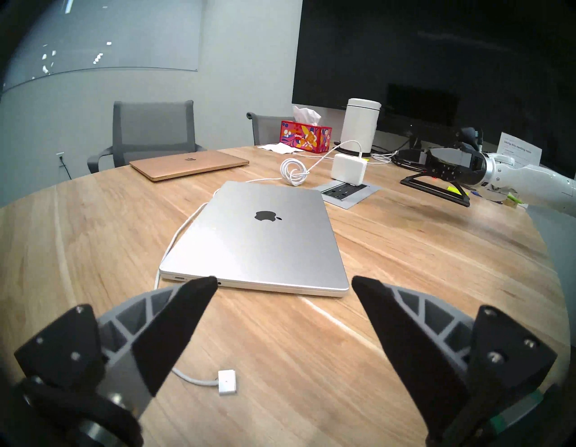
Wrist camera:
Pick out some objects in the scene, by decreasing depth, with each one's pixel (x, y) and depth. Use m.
gray mesh chair: [266, 129]; 1.127 m
gray mesh chair: [140, 131]; 1.118 m
white charging cable: [386, 158]; 1.083 m
white cylindrical canister: [361, 115]; 1.002 m
red tissue box: [311, 138]; 0.993 m
white power adapter: [350, 169]; 0.618 m
white charging cable: [295, 177]; 0.575 m
rose gold laptop: [157, 169]; 0.546 m
silver laptop: [253, 236]; 0.316 m

